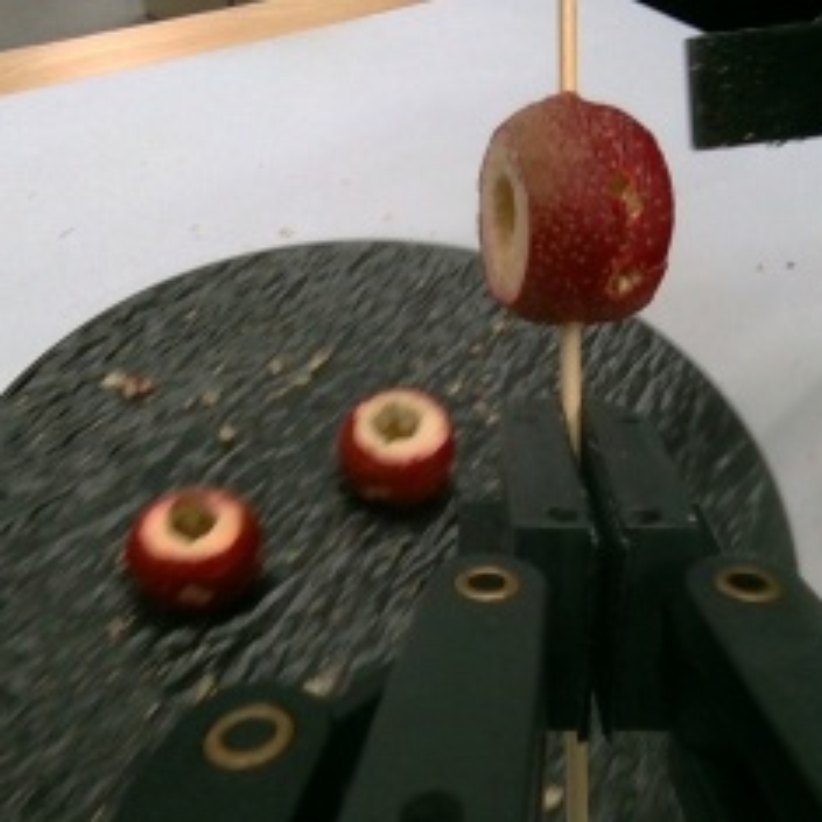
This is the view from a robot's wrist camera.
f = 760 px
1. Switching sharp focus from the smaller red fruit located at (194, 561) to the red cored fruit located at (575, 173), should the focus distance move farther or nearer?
nearer
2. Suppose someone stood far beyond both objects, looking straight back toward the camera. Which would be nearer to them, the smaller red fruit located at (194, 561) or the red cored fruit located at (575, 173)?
the smaller red fruit
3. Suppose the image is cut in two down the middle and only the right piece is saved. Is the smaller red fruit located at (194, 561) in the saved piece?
no
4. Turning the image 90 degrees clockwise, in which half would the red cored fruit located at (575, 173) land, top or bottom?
bottom
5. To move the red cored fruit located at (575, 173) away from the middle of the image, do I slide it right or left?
right
